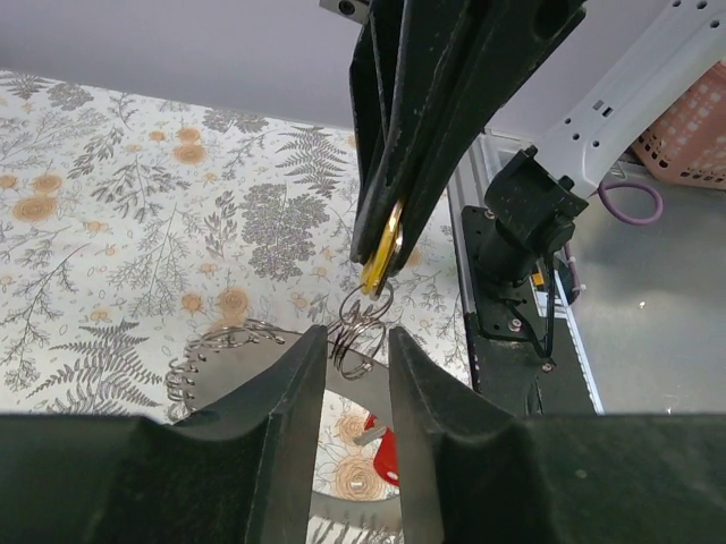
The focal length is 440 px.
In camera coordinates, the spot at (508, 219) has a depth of 43.1 centimetres.
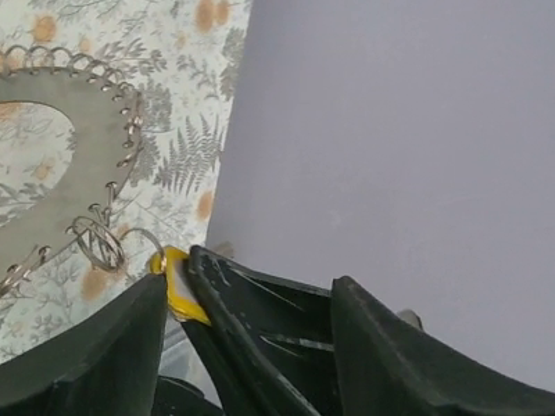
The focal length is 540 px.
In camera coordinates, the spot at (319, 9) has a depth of 72.8 centimetres.
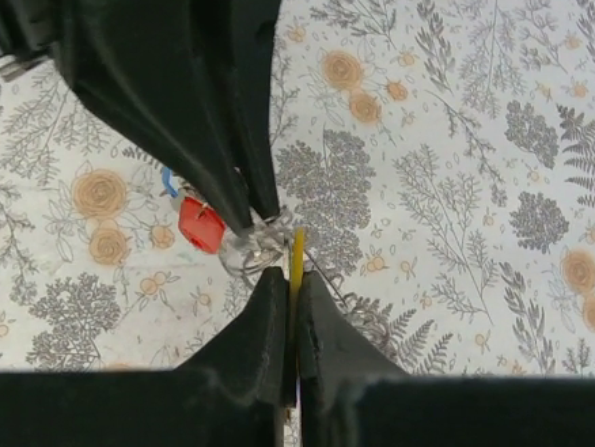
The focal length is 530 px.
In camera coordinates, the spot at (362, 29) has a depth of 50.2 centimetres.
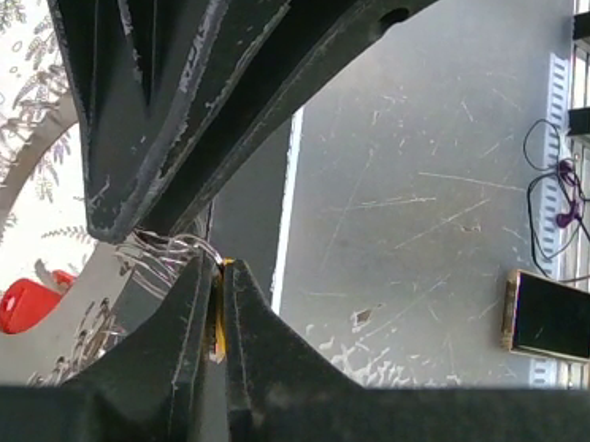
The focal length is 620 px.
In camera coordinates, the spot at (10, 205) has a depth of 31.5 centimetres.
